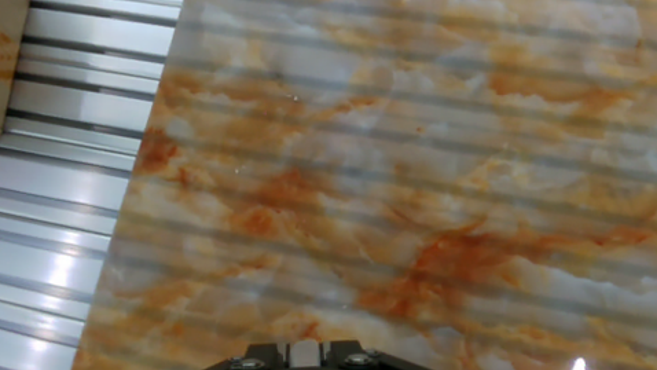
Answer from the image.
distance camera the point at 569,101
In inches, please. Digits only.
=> 22.1
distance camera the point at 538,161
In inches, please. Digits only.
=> 21.7
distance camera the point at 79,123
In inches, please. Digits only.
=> 24.2
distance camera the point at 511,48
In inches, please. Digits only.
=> 22.8
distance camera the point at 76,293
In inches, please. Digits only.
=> 22.5
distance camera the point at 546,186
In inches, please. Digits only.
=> 21.5
